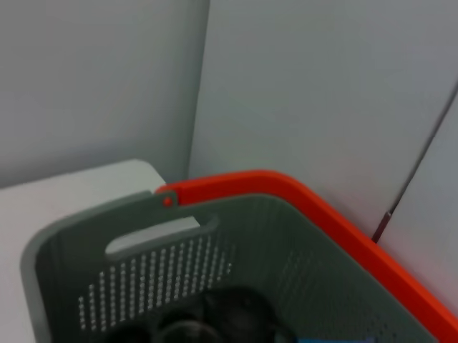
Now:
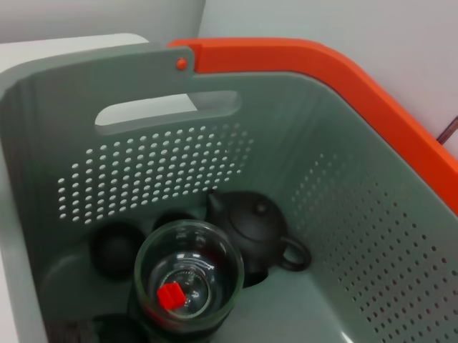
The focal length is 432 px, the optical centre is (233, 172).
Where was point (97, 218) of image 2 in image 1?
[111, 325]
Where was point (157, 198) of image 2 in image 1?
[161, 301]
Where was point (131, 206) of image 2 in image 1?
[139, 312]
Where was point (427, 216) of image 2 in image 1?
[373, 302]
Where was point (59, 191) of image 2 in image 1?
[79, 307]
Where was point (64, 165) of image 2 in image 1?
[82, 287]
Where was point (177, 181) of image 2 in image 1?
[175, 285]
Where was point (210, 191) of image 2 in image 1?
[206, 290]
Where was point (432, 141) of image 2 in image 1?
[366, 240]
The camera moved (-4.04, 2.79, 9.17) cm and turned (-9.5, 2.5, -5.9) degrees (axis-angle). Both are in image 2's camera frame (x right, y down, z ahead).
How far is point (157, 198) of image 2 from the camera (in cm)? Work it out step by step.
Match in image 1: (161, 301)
Lens distortion: small
Corrected for the turn = (161, 301) rotated by (9.5, -2.5, 5.9) degrees = (135, 218)
Shift in x = 135 − 157 = -22 px
Pixels from centre = 135 − 233 = -98 px
Depth = (focal length × move right − pixels from centre × move ahead) ÷ shift = (432 × (-4.04) − (-98) × 9.17) ÷ (-22) = (-1745.28 − (-898.66)) ÷ (-22) = -846.62 ÷ (-22) = 38.5 cm
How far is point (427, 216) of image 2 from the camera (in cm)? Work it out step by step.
Match in image 1: (373, 302)
Lens distortion: small
Corrected for the turn = (373, 302) rotated by (9.5, -2.5, 5.9) degrees = (338, 238)
Shift in x = 338 − 427 = -89 px
Pixels from centre = 338 − 233 = 105 px
Depth = (focal length × move right − pixels from centre × move ahead) ÷ shift = (432 × (-4.04) − 105 × 9.17) ÷ (-89) = (-1745.28 − 962.85) ÷ (-89) = -2708.13 ÷ (-89) = 30.4 cm
